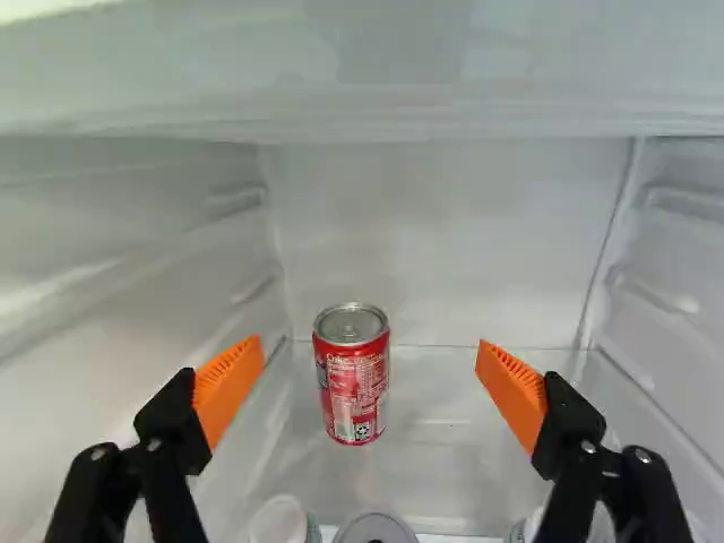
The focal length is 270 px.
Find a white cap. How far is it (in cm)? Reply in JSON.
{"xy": [279, 519], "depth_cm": 20.1}
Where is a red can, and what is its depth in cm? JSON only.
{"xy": [351, 338], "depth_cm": 18.4}
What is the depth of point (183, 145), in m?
0.181
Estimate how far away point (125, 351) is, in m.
0.145
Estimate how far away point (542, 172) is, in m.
0.266
